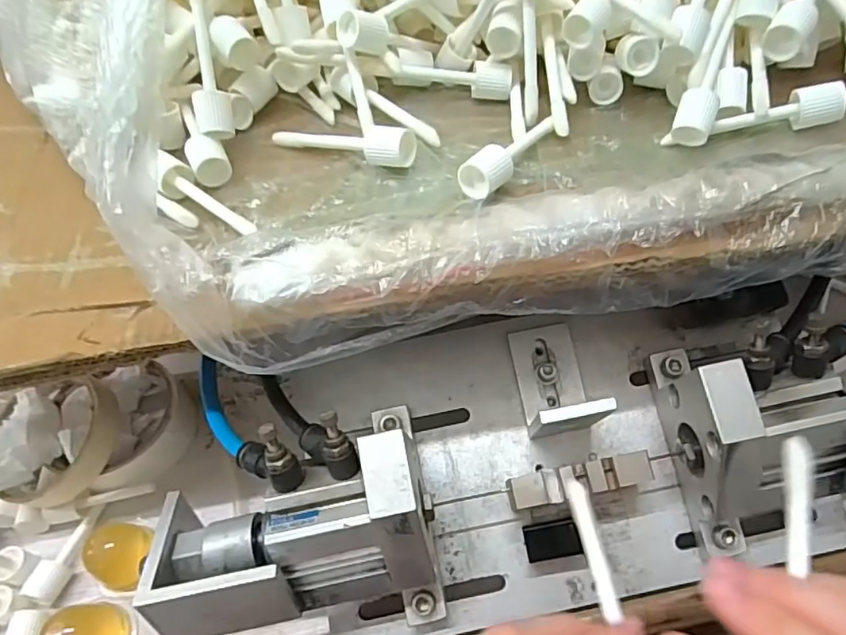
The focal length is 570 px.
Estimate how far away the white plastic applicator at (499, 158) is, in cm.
28.2
